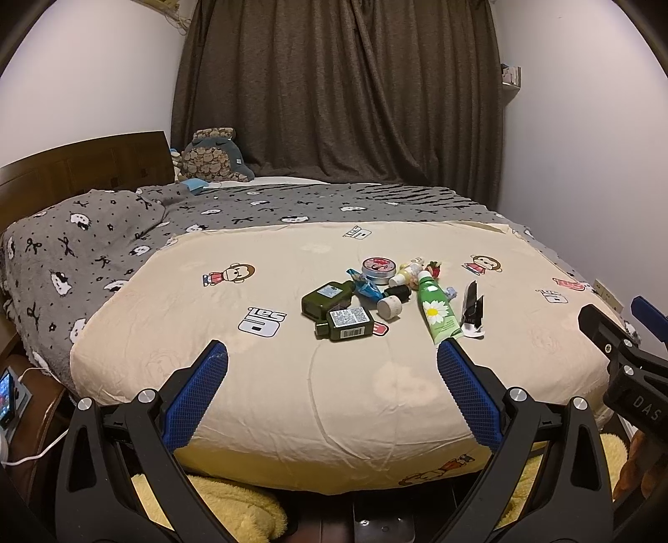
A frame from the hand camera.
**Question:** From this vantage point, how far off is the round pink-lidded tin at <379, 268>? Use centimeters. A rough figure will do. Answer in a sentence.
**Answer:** The round pink-lidded tin at <379, 268> lies at roughly 49 centimeters from the camera.

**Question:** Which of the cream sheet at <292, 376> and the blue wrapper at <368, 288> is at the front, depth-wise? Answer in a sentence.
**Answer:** Between the cream sheet at <292, 376> and the blue wrapper at <368, 288>, the one that comes first in depth is the cream sheet.

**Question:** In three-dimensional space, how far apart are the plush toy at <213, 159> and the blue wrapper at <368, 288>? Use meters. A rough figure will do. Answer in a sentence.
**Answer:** The 3D distance between the plush toy at <213, 159> and the blue wrapper at <368, 288> comes to 1.64 meters.

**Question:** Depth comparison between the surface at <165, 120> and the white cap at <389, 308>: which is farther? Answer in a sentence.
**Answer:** Ranking the surface at <165, 120> and the white cap at <389, 308> by depth, the farther comes out as the surface at <165, 120>.

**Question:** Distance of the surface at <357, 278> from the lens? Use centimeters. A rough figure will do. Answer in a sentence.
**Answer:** In camera coordinates, the surface at <357, 278> has a depth of 45 centimeters.

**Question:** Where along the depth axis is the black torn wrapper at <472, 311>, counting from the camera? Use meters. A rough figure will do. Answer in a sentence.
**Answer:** The estimated depth of the black torn wrapper at <472, 311> from the camera is 0.37 meters.

